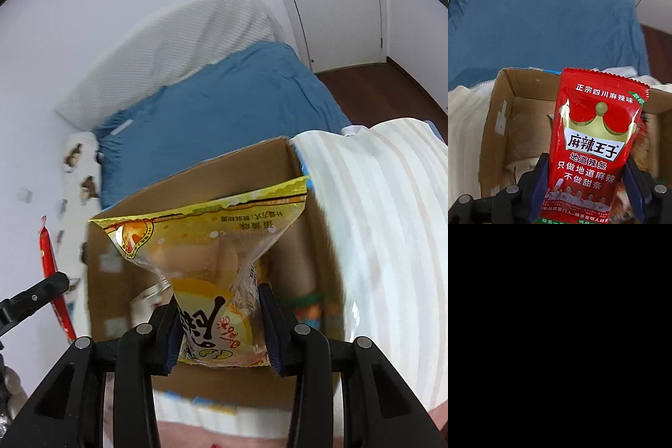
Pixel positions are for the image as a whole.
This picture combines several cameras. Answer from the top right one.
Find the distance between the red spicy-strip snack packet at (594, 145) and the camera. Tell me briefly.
Looks like 10.1 cm.
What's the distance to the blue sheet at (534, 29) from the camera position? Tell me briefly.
79.3 cm.
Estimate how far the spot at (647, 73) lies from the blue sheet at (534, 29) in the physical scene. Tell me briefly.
Just about 64.7 cm.
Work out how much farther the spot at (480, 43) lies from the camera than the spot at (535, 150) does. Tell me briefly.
My estimate is 43.3 cm.
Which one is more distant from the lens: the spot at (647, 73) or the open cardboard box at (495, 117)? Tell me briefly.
The spot at (647, 73), I'd say.
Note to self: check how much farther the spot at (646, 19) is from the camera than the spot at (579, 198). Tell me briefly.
Just about 146.2 cm.
